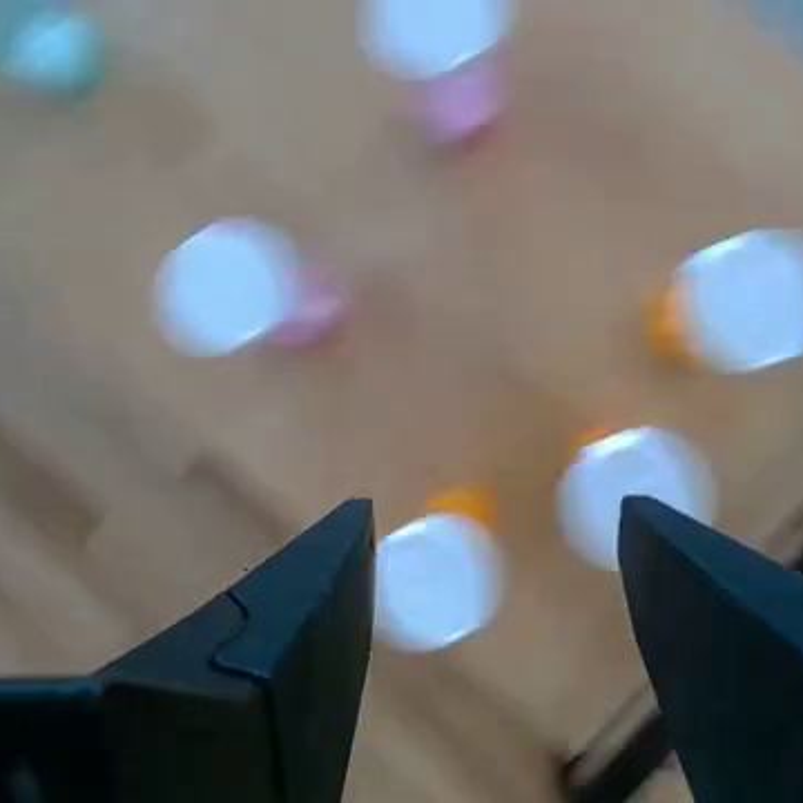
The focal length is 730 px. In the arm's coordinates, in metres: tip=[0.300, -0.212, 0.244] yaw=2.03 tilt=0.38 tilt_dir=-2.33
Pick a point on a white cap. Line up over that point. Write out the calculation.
White cap: pixel (438, 560)
Where the gripper would land: (525, 464)
Offset right in the picture ≈ -0.016 m
Offset up in the picture ≈ -0.015 m
Picture right, in the arm's axes = (cos(yaw), sin(yaw)) = (cos(2.03), sin(2.03)) = (-0.443, 0.896)
Picture up, in the arm's axes = (-sin(yaw), cos(yaw)) = (-0.896, -0.443)
Move = offset right × picture right + offset up × picture up = -0.016 × (-0.443, 0.896) + (-0.015) × (-0.896, -0.443) = (0.021, -0.008) m
Target = tip + move = (0.300, -0.212) + (0.021, -0.008) = (0.321, -0.220) m
Length of the move = √(0.021² + (-0.008)²) = 0.022 m
Lined up already (within 0.02 m)? 0.022 ≥ 0.02, so no
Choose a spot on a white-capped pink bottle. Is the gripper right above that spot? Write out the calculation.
White-capped pink bottle: pixel (433, 41)
Where the gripper would land: (525, 464)
Offset right in the picture ≈ -0.017 m
Offset up in the picture ≈ 0.093 m
Picture right, in the arm's axes = (cos(yaw), sin(yaw)) = (cos(2.03), sin(2.03)) = (-0.443, 0.896)
Picture up, in the arm's axes = (-sin(yaw), cos(yaw)) = (-0.896, -0.443)
Move = offset right × picture right + offset up × picture up = -0.017 × (-0.443, 0.896) + 0.093 × (-0.896, -0.443) = (-0.076, -0.056) m
Target = tip + move = (0.300, -0.212) + (-0.076, -0.056) = (0.224, -0.268) m
Length of the move = √((-0.076)² + (-0.056)²) = 0.094 m
Lined up (within 0.02 m)? 0.094 ≥ 0.02, so no
